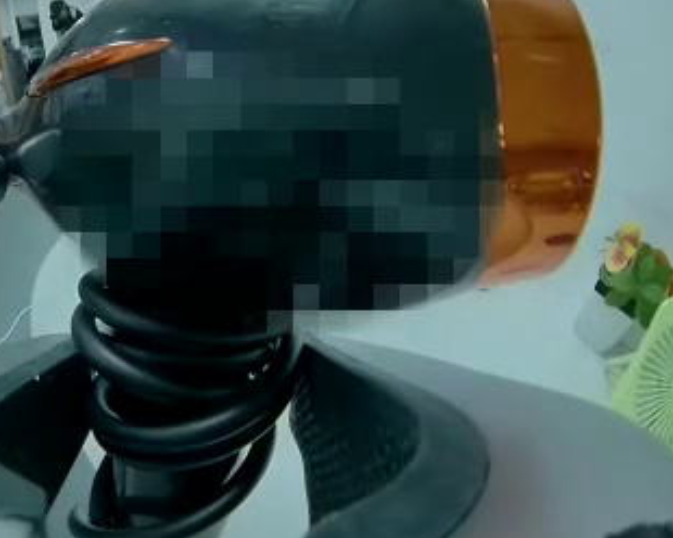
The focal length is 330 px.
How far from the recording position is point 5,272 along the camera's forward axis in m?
1.105

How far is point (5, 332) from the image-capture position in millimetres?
926

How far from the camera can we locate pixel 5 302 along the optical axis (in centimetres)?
101.0

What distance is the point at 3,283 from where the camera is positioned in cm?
106.1
